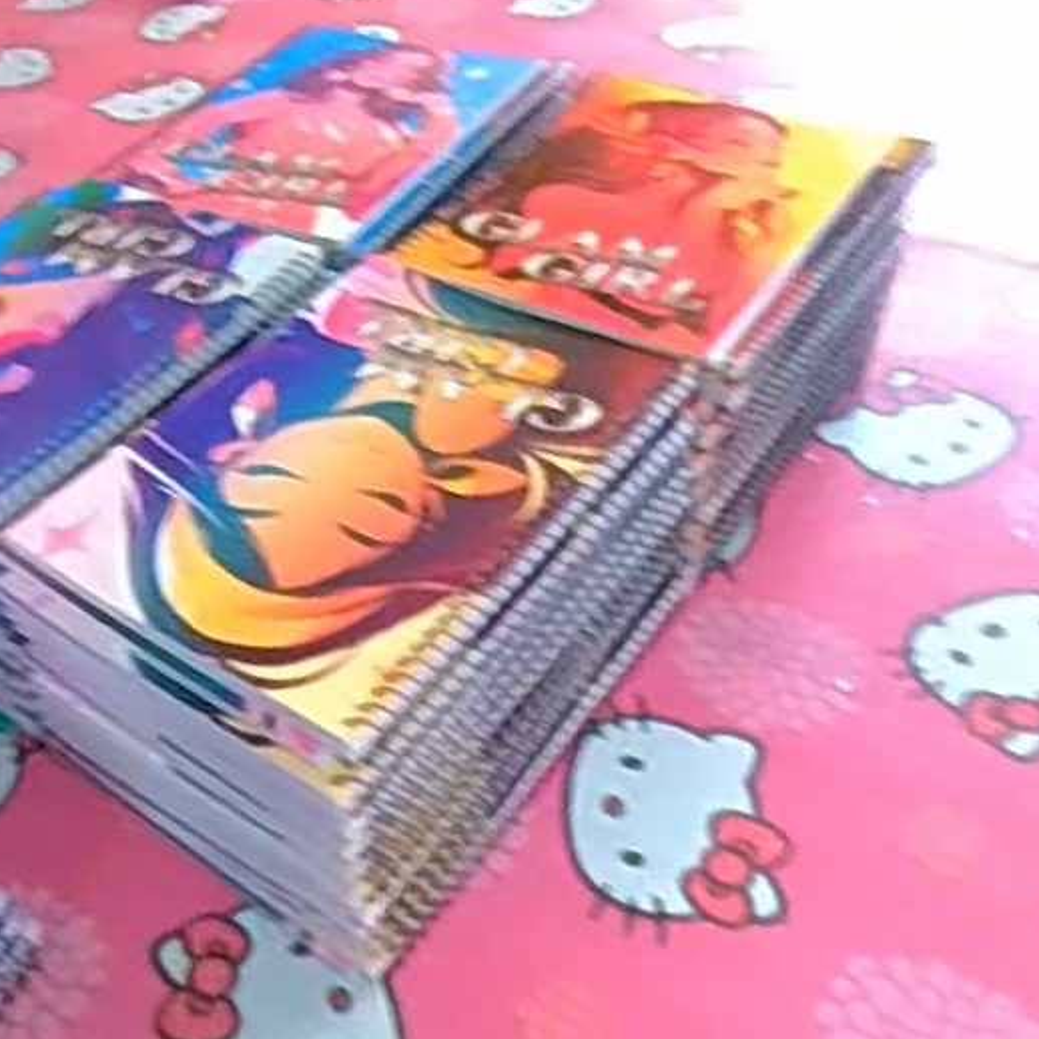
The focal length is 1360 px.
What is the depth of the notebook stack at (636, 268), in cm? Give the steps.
Edges: (392, 258), (926, 144)
Real span ≈ 24.8 cm
Span in the image = sqrt((926 - 392)^2 + (258 - 144)^2) = 546 px
Distance = focal length * real span / span in the image = 1360 * 24.8 / 546 = 61.8 cm
